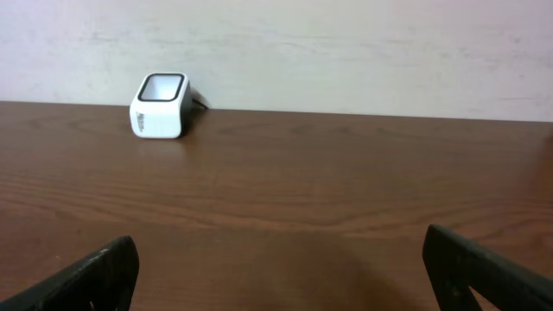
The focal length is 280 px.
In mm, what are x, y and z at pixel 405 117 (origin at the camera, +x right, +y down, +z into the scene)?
(273, -75, 578)

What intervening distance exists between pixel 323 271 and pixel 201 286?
115 millimetres

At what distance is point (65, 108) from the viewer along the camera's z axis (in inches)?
23.64

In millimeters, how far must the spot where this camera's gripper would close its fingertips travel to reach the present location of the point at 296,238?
219

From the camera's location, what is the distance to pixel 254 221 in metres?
0.327

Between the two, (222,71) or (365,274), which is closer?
(365,274)

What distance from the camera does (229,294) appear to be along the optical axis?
250 millimetres

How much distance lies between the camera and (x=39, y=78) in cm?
60.0

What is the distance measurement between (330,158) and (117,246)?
383 millimetres

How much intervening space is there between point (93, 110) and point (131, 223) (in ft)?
1.284

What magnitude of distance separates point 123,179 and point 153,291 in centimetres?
19.5

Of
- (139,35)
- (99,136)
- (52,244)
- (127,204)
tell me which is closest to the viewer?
(52,244)

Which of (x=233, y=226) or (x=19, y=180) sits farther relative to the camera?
(x=19, y=180)

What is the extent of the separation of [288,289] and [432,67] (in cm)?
48.9

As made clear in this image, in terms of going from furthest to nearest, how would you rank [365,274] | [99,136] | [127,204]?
1. [99,136]
2. [127,204]
3. [365,274]

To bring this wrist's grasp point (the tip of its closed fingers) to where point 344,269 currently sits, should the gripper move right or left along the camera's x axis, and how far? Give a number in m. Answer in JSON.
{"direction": "right", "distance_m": 0.069}

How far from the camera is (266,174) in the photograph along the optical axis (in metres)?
0.405

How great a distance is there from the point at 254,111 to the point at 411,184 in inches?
13.50

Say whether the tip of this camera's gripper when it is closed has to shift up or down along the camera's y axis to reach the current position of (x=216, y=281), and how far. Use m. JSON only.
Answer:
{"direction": "down", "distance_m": 0.083}

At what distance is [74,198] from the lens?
0.356 m

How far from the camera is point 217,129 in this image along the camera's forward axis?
0.527 meters

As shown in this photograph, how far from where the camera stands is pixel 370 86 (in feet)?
1.818

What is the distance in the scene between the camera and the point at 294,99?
22.86 inches

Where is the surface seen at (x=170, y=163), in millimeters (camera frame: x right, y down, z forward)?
(-157, 14, 426)

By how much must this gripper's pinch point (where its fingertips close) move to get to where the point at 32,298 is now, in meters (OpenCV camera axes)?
(-0.053, -0.003, -0.033)

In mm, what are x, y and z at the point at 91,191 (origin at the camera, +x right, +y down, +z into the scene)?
(-242, 49, 368)

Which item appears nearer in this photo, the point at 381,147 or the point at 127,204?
the point at 127,204
